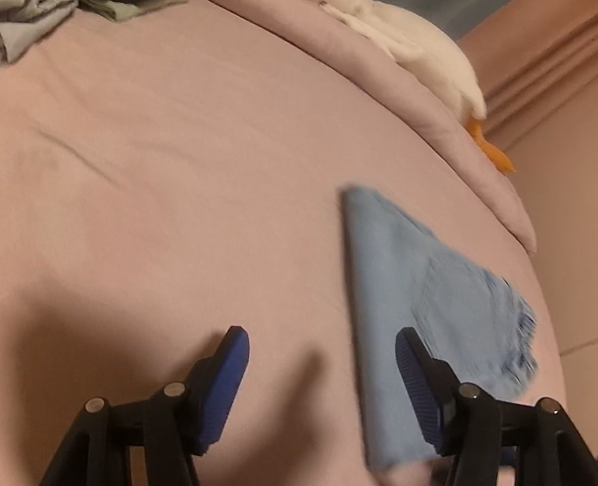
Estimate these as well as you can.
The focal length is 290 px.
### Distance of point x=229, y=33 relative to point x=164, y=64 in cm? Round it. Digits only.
15

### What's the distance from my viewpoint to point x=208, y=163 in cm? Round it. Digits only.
17

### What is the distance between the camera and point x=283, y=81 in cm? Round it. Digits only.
30

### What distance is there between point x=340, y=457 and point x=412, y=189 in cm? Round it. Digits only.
32

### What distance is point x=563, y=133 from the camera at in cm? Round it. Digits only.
102

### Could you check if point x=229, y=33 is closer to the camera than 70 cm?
yep

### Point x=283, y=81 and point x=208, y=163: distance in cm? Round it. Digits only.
19

